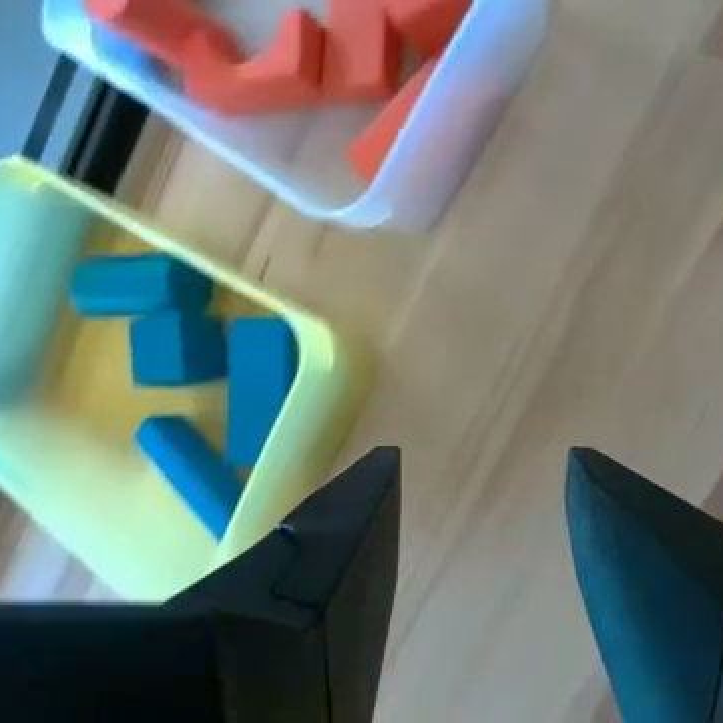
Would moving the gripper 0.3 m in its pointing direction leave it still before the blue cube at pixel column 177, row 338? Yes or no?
No.
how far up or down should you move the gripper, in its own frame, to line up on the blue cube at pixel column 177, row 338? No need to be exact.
3 cm down.
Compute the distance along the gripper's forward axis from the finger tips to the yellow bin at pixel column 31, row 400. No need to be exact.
21 cm.
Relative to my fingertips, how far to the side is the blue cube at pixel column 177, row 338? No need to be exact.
12 cm left.
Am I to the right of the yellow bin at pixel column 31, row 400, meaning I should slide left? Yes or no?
Yes.
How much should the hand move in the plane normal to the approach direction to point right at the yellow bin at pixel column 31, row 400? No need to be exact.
22 cm left, then 8 cm down.
